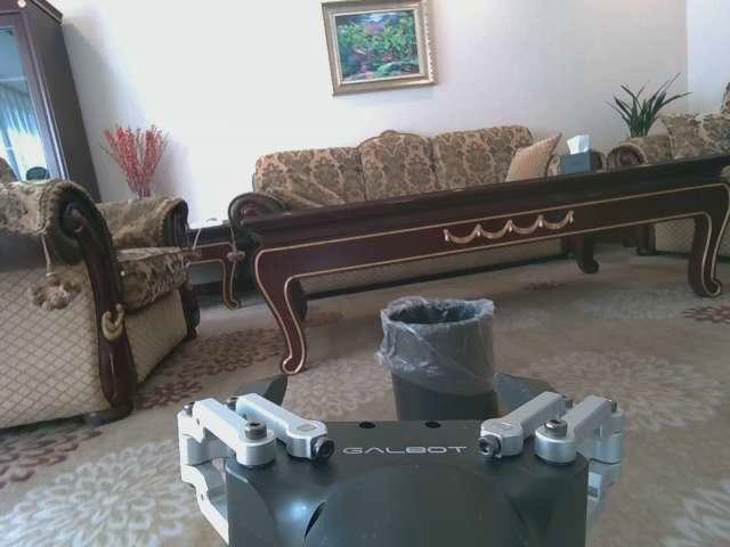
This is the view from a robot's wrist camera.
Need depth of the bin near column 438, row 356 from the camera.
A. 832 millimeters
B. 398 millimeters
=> A.
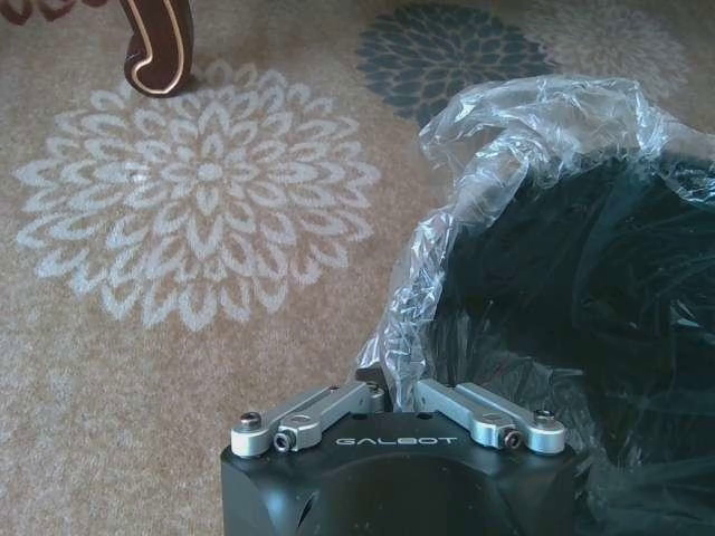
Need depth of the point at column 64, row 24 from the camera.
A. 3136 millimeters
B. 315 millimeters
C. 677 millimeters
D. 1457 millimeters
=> C.
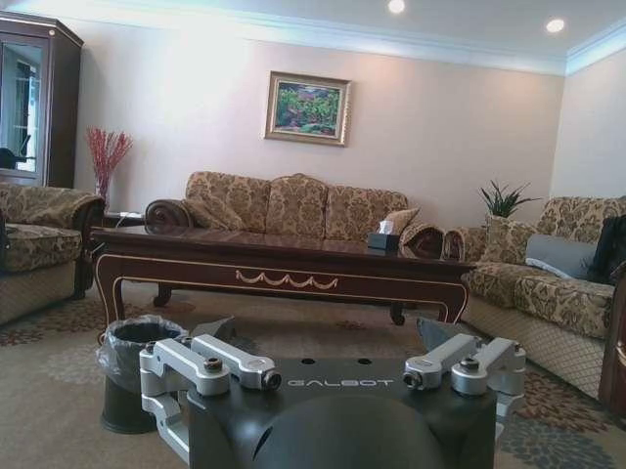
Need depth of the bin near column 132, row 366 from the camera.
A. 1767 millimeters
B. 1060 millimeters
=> B.
